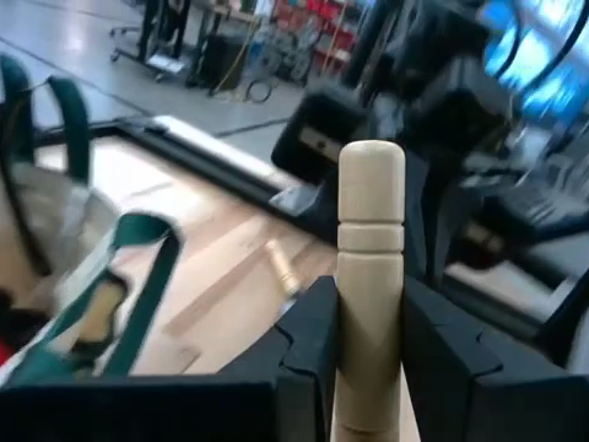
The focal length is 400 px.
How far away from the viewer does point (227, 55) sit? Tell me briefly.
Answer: 4331mm, roughly.
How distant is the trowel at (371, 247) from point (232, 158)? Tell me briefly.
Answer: Close to 643mm.
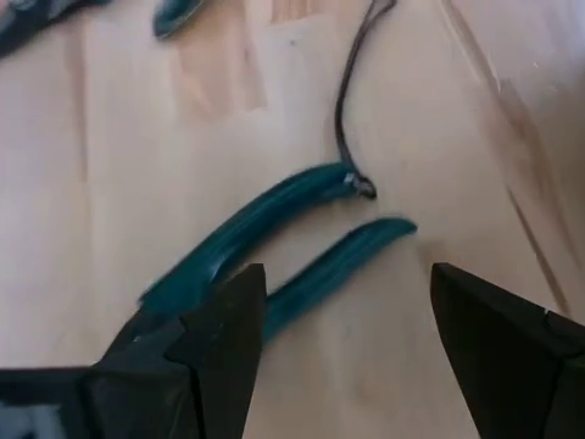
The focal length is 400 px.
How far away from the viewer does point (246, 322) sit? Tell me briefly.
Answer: 85mm, roughly.
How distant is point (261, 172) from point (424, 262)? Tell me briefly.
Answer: Close to 78mm.
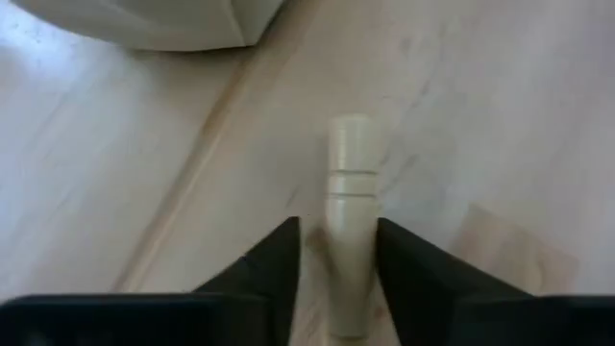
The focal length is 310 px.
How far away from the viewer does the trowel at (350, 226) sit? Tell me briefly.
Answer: 97mm, roughly.
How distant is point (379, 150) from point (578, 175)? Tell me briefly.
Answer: Close to 78mm.
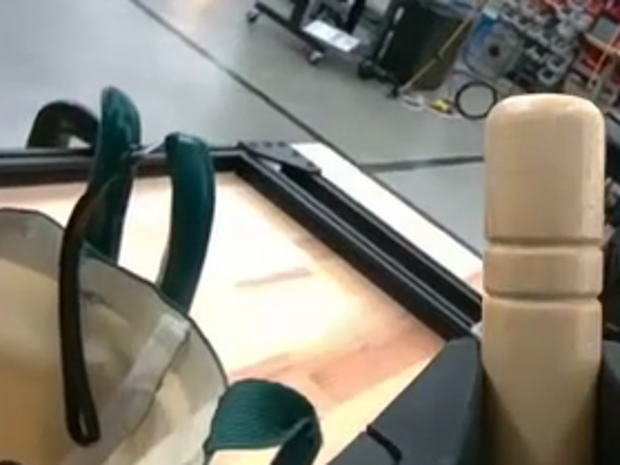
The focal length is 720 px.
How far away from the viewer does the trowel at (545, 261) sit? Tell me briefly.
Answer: 91mm, roughly.
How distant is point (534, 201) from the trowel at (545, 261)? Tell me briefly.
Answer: Close to 8mm.
